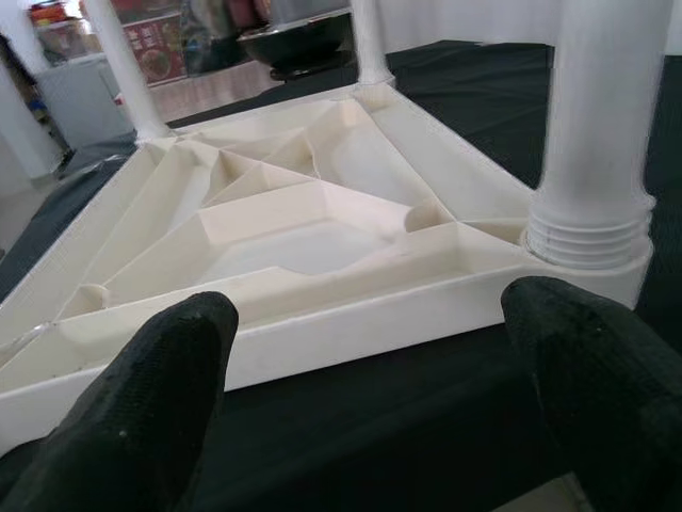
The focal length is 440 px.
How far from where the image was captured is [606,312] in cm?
7.4

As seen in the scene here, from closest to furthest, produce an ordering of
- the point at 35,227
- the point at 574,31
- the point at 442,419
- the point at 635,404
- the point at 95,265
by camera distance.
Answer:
the point at 635,404 → the point at 574,31 → the point at 442,419 → the point at 95,265 → the point at 35,227

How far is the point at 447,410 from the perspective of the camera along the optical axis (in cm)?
21.1

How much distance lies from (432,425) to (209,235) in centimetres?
23.8

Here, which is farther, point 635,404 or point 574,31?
point 574,31

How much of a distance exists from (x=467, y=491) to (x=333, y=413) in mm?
88

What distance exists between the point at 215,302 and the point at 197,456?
0.030 metres

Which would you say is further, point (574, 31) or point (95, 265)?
point (95, 265)

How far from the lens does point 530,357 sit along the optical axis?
0.087m

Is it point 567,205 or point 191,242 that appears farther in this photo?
point 191,242

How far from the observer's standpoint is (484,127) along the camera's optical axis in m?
0.486

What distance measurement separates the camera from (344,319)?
8.88 inches

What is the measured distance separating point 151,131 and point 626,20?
0.575 meters

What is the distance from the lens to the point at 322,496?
0.660ft

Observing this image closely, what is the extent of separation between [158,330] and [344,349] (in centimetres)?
16.2

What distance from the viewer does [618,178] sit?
0.632 ft

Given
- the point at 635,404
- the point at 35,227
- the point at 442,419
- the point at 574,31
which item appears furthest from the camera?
the point at 35,227

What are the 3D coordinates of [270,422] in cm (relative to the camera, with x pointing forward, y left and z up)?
(21.5, 3.7, -8.4)

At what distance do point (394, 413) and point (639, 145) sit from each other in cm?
16.2

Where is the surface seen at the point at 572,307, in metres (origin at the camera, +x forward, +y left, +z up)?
(0.078, -0.041, -0.010)

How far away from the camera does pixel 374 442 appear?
20.2 centimetres

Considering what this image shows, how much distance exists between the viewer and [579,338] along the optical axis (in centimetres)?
7.3

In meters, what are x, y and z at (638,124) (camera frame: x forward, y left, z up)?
(0.182, -0.124, 0.054)
